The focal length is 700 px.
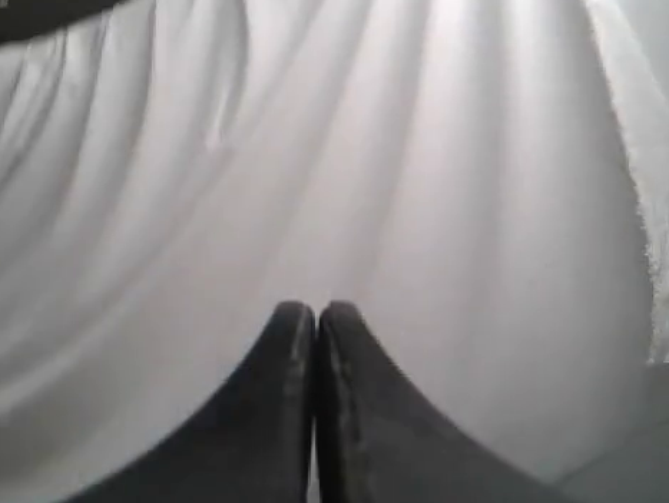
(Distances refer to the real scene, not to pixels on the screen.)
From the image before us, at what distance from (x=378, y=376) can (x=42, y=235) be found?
62.3 cm

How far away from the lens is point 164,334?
2.101ft

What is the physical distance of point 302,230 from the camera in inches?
27.16

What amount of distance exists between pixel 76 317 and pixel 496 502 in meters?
0.618

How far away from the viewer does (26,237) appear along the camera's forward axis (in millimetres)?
652

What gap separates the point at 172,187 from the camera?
668 mm

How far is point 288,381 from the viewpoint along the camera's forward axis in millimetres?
89

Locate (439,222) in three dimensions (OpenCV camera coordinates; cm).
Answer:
(10.4, -2.9, 71.1)

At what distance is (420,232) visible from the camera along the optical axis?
27.95 inches

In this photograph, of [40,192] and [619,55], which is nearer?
[40,192]

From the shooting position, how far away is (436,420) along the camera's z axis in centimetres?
8.2

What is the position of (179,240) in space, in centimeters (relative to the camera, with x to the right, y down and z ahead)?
(-14.5, -1.1, 65.5)

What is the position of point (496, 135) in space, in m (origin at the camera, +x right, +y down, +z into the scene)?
(0.163, -0.117, 0.714)

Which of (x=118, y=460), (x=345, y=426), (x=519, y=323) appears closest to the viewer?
(x=345, y=426)

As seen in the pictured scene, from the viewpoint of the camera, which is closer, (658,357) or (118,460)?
(118,460)

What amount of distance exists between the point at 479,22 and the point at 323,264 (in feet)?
0.958

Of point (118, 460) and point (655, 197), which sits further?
point (655, 197)

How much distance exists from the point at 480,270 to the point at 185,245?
0.970ft

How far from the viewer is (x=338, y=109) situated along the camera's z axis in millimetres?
710

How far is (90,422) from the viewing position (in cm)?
62.8

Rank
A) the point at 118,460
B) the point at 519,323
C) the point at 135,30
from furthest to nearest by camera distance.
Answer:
the point at 519,323 > the point at 135,30 > the point at 118,460

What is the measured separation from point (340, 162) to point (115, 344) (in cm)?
27.4

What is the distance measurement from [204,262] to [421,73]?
289 mm
